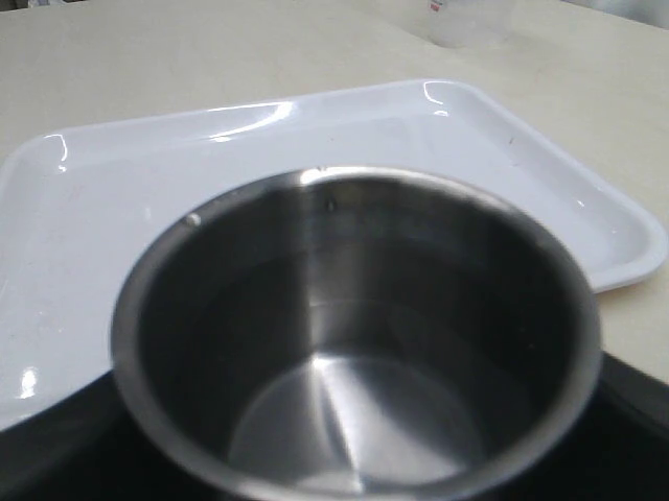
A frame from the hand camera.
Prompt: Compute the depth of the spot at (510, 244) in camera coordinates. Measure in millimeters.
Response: 101 millimeters.

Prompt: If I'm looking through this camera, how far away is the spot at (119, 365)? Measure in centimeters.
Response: 8 centimeters.

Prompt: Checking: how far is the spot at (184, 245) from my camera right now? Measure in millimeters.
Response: 97 millimeters.

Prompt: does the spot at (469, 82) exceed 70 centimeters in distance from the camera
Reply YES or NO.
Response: NO.

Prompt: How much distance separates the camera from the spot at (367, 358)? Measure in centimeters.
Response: 13 centimeters.

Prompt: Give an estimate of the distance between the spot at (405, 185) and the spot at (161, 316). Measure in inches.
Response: 2 inches.

